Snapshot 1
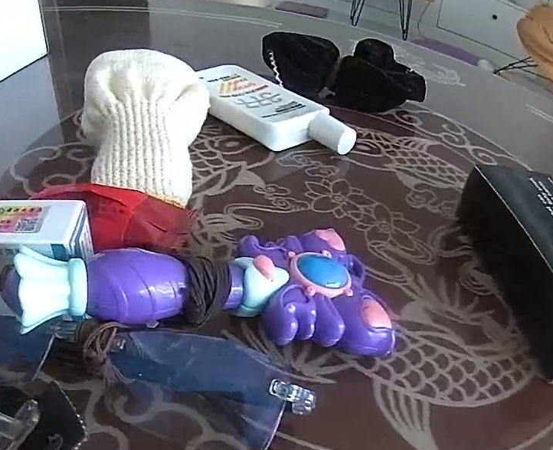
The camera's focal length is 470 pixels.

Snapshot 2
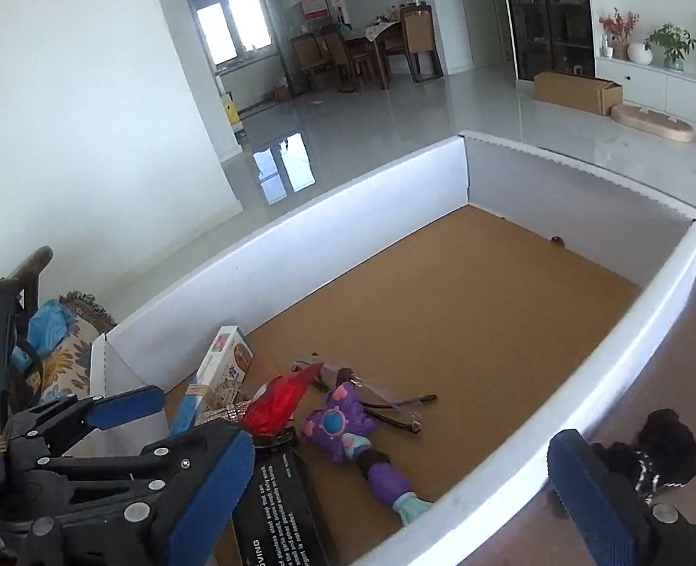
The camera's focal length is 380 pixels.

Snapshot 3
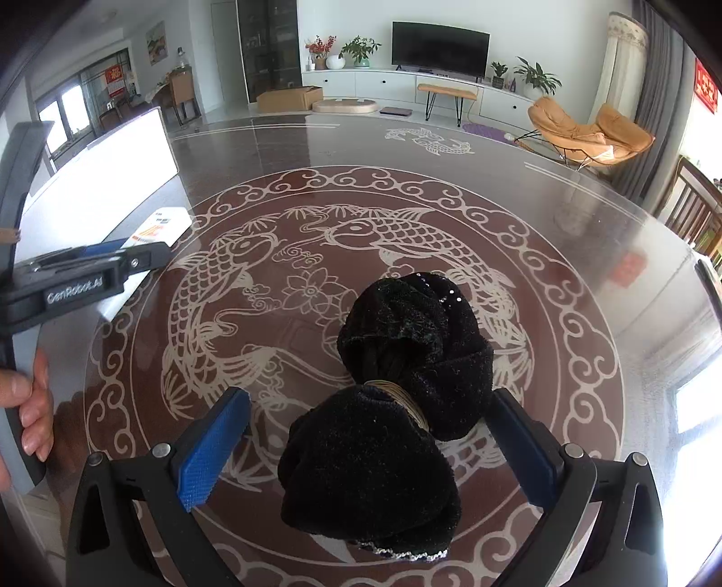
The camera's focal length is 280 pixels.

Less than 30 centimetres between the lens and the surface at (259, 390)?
Yes

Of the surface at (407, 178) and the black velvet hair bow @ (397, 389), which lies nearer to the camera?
The black velvet hair bow @ (397, 389)

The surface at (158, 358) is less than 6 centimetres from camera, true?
No

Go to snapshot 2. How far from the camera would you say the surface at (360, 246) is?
42.9 centimetres

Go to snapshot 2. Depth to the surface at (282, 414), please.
23.6 centimetres

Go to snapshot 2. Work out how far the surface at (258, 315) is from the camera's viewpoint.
39.8 centimetres

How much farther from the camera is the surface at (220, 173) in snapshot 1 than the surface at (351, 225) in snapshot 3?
5.5 centimetres

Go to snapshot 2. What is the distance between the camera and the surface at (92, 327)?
91.7 centimetres

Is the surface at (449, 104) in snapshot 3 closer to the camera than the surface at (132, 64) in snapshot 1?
No

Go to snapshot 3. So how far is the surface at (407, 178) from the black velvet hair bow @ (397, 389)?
20.4 centimetres

